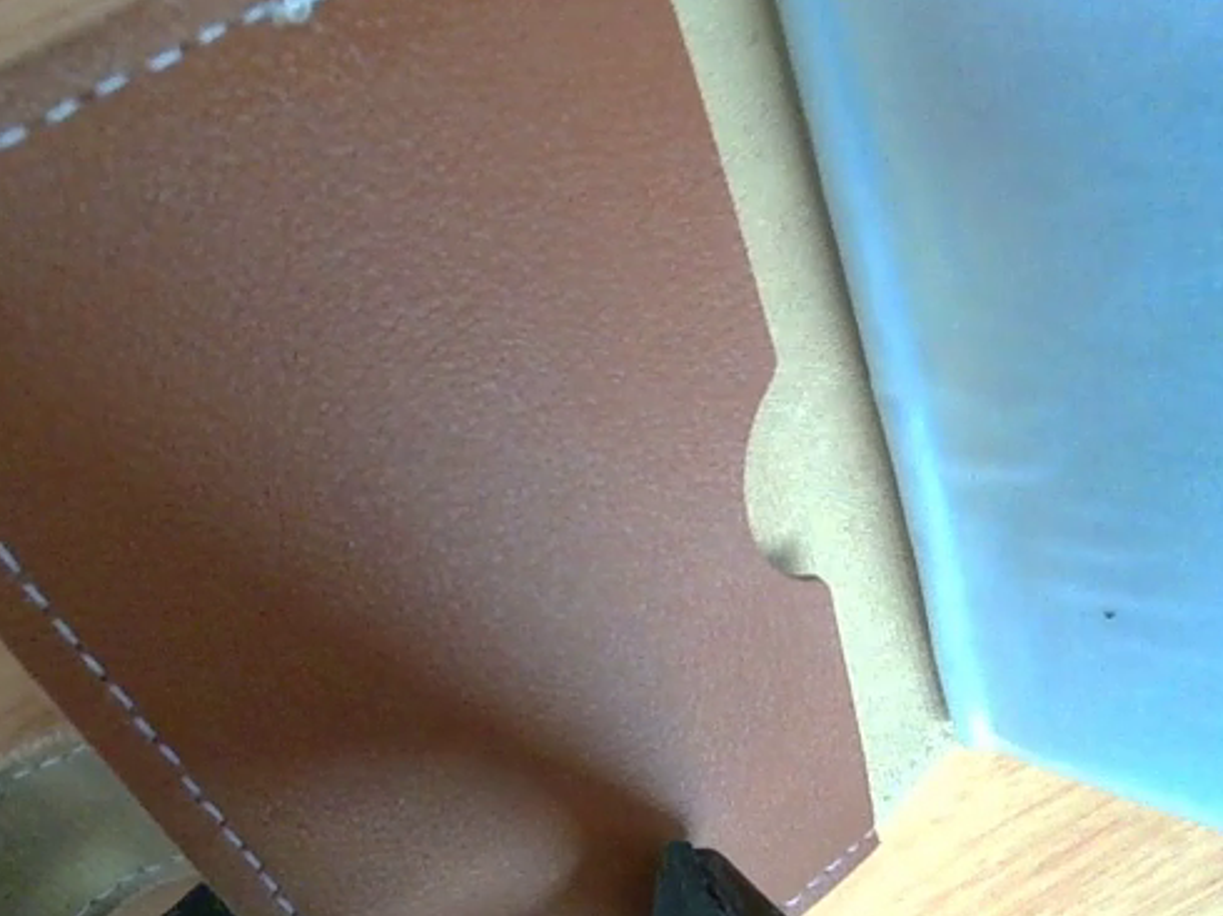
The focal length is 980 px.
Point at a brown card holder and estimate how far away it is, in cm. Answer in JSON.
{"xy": [293, 338], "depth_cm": 6.6}
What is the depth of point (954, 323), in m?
0.085
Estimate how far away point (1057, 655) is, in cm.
9.8
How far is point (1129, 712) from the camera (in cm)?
9.4
